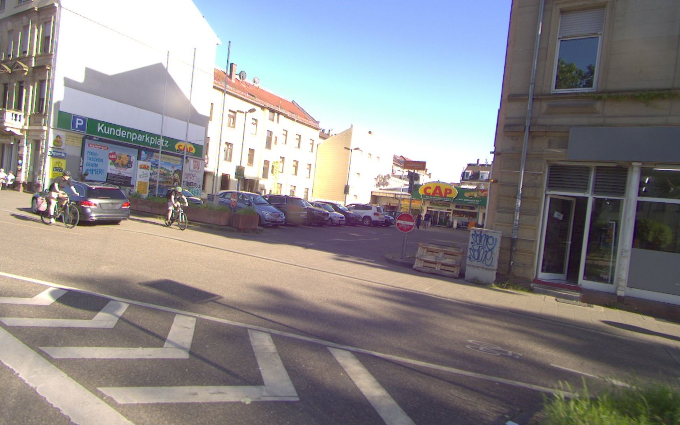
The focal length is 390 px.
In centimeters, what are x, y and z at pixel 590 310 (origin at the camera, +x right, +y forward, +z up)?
(570, 872, -214)

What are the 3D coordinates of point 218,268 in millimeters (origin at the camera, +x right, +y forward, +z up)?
(-2775, 8850, -1233)

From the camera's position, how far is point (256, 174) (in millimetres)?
46718

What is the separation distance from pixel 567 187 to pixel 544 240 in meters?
1.43

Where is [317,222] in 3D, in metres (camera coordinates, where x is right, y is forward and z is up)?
(-1.36, 23.43, -0.58)

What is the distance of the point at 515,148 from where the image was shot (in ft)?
34.0

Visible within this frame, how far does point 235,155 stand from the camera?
43610mm

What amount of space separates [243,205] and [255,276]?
11473 millimetres

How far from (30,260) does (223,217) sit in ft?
30.1

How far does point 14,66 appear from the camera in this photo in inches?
1004

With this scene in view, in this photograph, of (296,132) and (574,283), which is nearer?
(574,283)

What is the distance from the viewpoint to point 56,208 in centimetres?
1291

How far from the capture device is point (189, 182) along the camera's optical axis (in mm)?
32606

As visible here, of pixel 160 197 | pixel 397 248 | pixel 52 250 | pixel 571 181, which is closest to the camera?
pixel 52 250

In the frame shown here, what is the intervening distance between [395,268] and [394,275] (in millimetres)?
1060

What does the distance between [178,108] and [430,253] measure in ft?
87.4

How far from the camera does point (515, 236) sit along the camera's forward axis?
10090 millimetres

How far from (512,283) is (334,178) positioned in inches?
1802

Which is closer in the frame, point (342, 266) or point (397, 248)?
point (342, 266)

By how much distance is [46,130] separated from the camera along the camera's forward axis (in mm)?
23857

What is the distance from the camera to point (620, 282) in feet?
30.0

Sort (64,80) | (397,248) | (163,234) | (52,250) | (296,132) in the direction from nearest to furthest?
(52,250) → (163,234) → (397,248) → (64,80) → (296,132)
